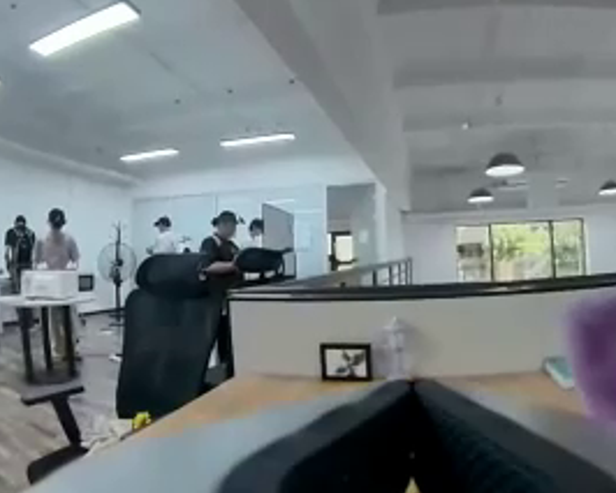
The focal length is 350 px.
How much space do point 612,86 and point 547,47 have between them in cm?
148.1

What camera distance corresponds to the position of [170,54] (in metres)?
3.706

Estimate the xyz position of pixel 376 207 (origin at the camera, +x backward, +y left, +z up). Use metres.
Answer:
(-5.290, -1.035, 0.605)

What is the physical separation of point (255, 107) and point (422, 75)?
8.104 feet

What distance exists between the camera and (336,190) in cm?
551.0

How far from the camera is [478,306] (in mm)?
920

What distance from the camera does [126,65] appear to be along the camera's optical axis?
3.885m

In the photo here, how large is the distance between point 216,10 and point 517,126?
4.527 meters

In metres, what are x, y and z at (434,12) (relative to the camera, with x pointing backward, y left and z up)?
(-2.949, -1.183, 2.421)

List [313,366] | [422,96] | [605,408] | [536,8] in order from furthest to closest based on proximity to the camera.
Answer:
[422,96]
[536,8]
[313,366]
[605,408]

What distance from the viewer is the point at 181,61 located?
151.69 inches

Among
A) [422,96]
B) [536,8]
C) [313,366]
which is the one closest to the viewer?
[313,366]

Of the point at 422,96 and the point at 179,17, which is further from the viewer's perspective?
the point at 422,96

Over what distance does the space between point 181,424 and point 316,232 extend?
4734mm

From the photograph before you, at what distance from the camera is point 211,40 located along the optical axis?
3487 millimetres

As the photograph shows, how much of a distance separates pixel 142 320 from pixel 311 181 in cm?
438.4

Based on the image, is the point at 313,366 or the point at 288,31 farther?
the point at 288,31

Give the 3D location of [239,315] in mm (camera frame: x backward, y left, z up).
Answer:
(-1172, 226, -226)

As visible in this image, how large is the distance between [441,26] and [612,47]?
7.249ft

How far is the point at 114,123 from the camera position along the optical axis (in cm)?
541.3

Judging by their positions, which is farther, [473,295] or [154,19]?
[154,19]

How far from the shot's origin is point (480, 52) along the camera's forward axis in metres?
3.422

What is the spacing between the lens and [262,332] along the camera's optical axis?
114.1 cm
